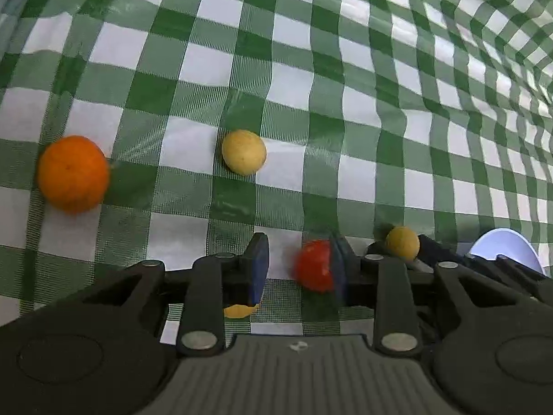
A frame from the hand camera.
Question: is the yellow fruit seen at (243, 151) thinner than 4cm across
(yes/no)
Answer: yes

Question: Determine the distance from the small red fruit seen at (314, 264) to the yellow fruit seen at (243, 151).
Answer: The small red fruit seen at (314, 264) and the yellow fruit seen at (243, 151) are 7.5cm apart.

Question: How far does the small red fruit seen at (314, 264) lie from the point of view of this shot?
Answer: From the lens, the small red fruit seen at (314, 264) is about 18.4cm away.

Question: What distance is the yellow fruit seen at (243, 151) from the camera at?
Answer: From where the picture was taken, the yellow fruit seen at (243, 151) is about 18.8cm away.

